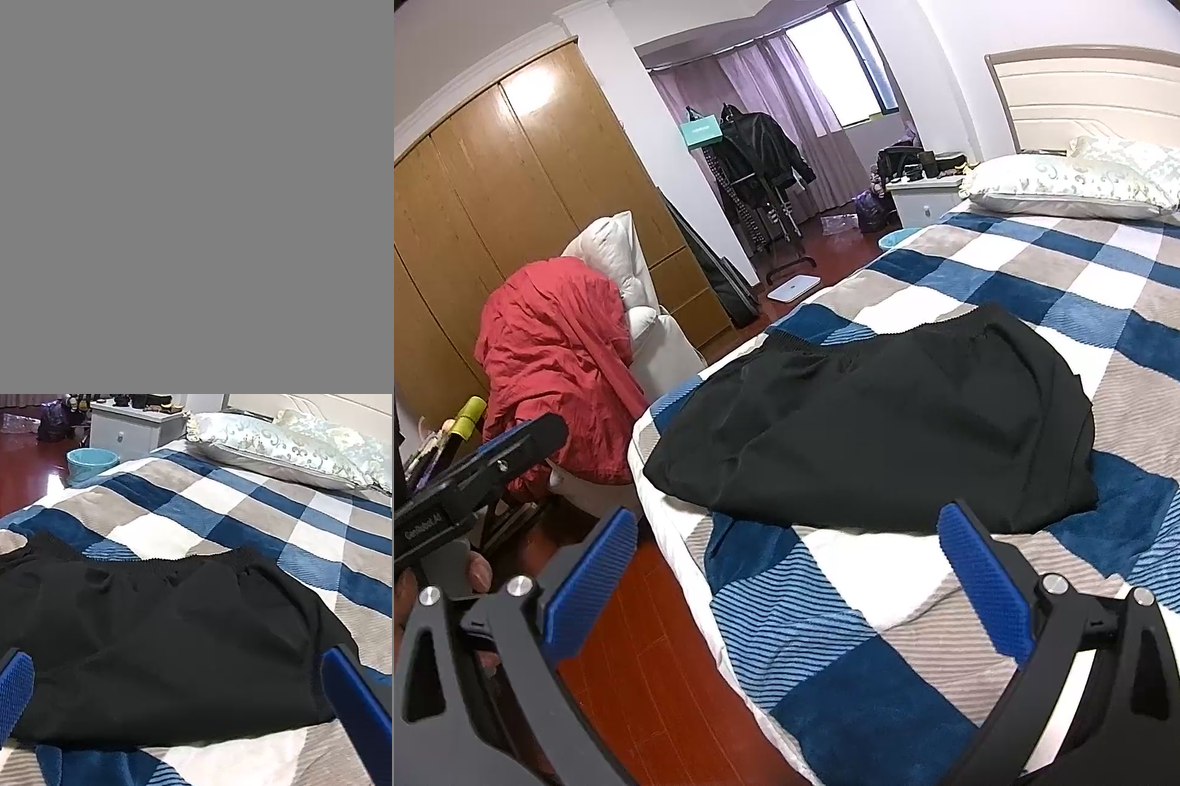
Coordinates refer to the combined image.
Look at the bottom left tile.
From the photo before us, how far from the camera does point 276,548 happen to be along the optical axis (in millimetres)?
824

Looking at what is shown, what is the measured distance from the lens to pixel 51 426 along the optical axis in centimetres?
253.3

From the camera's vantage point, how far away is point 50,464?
221.9 cm

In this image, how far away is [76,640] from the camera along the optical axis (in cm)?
37.0

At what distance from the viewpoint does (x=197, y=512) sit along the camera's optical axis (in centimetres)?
87.6

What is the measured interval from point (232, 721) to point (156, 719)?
8.9 centimetres

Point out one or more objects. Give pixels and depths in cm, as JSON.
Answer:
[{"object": "black garment", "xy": [132, 640], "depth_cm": 39.0}]

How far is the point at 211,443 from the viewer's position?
44.78 inches

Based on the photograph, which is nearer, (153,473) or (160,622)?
(160,622)

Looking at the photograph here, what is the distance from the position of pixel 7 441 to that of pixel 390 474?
2.752 m

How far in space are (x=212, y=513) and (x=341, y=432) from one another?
114.3 cm

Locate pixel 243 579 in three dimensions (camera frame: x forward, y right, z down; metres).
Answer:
(0.589, 0.078, -0.017)

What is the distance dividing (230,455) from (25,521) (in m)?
0.751

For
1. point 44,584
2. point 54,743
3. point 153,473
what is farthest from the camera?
point 153,473

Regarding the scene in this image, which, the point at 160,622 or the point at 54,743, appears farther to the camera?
the point at 160,622

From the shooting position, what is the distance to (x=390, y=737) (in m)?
0.073

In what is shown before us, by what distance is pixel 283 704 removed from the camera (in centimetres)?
41.6

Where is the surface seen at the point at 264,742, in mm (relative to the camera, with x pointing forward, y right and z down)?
(400, 83, 184)
